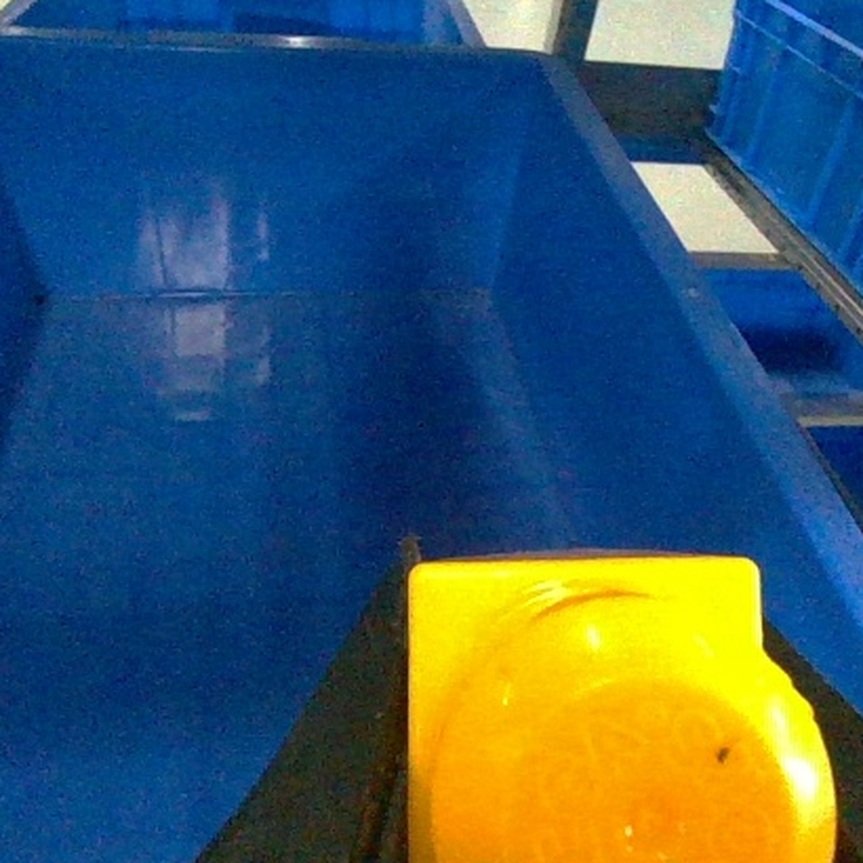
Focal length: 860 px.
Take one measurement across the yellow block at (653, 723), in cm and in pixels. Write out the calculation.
Real span ≈ 3.2 cm
Edge pixels: (409, 723), (815, 723)
Apparent span = 815 - 409 = 406 px
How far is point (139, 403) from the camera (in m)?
0.502
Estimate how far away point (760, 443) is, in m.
0.276
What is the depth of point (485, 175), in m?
0.561
